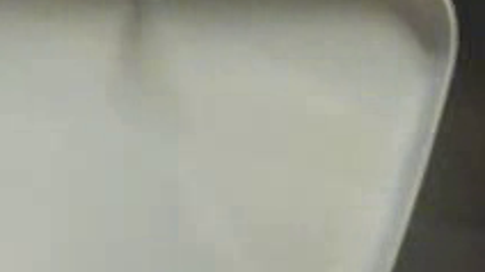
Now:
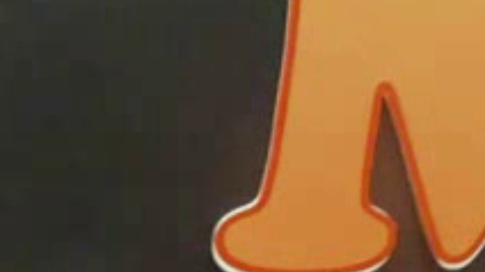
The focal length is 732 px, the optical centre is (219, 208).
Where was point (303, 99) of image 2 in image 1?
out of view
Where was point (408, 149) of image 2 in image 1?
out of view
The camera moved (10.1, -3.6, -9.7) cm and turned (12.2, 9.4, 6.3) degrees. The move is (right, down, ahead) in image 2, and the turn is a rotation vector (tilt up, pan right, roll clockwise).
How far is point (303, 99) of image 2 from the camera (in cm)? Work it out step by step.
In image 1: out of view, so can't triangulate
Estimated depth ≈ 45.2 cm
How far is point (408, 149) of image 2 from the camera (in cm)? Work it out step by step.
In image 1: out of view, so can't triangulate
Estimated depth ≈ 46.9 cm
